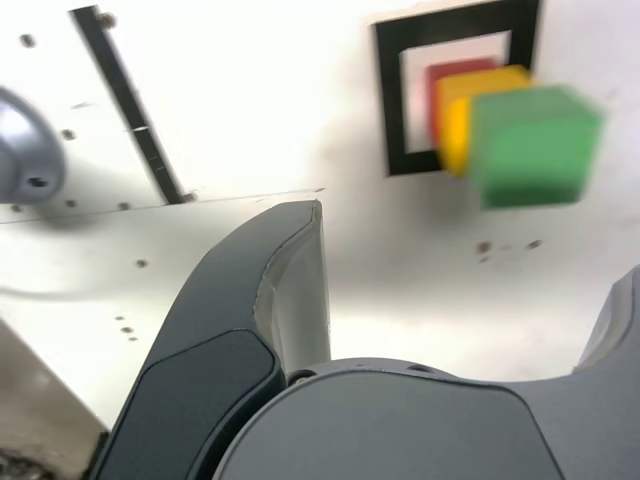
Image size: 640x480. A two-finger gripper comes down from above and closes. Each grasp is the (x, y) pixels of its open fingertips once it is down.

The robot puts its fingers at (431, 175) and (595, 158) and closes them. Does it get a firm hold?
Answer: Yes

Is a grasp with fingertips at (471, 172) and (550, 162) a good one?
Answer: No

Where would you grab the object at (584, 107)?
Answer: [[449, 186], [609, 87]]

